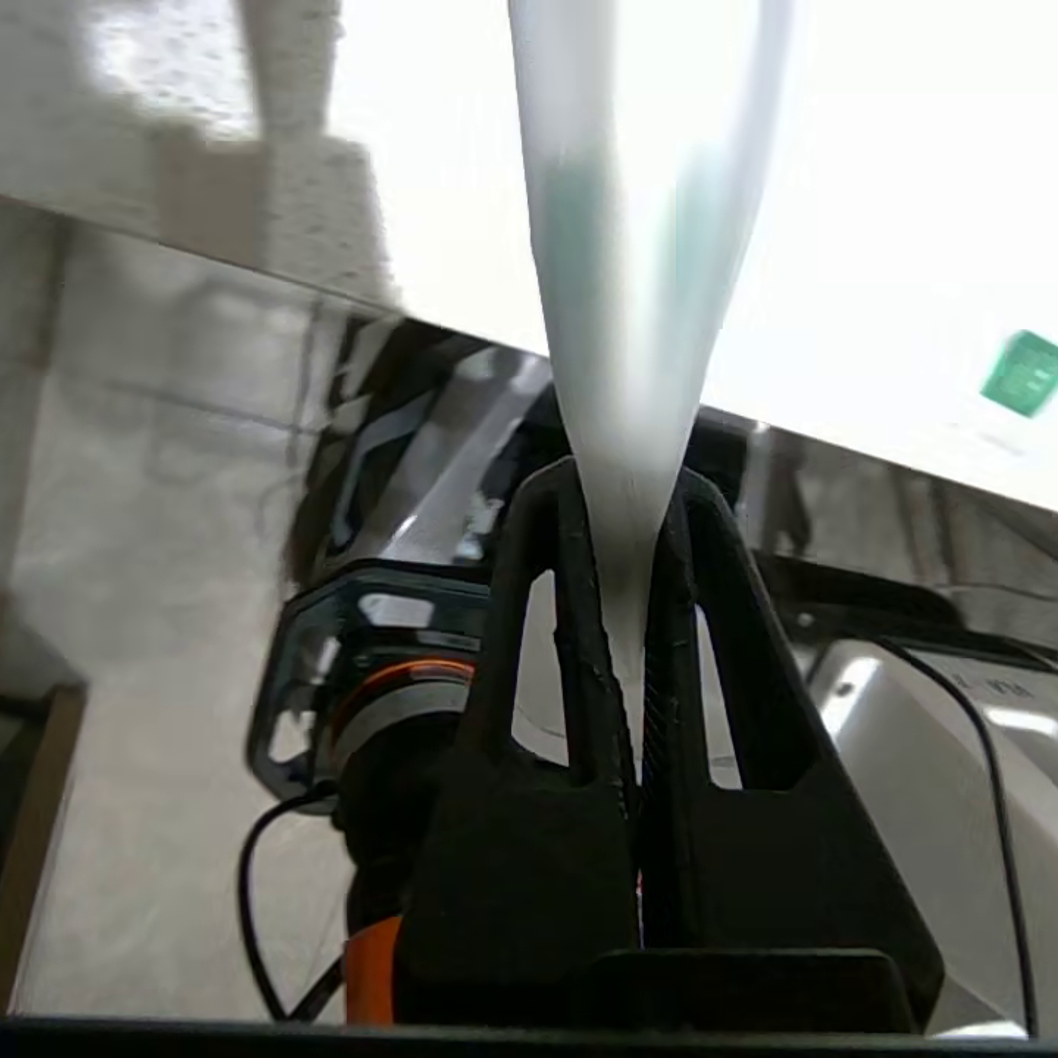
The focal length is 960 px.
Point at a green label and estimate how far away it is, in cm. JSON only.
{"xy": [1035, 365], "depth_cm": 38.0}
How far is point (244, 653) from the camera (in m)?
1.336
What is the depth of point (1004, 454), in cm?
39.9
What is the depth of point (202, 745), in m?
1.387
